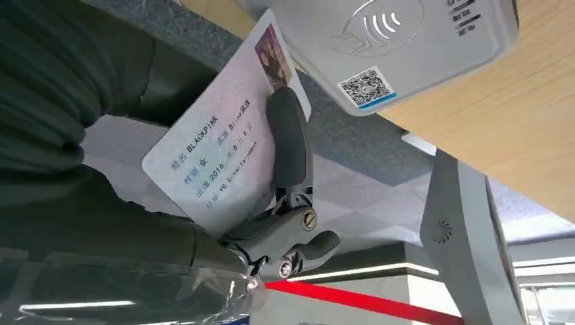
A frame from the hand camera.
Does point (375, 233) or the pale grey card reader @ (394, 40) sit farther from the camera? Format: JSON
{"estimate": "point (375, 233)"}
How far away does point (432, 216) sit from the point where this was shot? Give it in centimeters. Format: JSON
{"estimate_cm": 119.6}
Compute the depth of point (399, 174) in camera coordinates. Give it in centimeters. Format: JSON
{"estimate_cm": 181.5}
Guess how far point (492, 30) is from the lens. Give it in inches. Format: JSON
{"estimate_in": 4.6}
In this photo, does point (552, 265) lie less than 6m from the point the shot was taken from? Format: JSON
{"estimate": true}
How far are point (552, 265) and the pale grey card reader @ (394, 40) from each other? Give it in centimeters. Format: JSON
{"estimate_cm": 364.9}
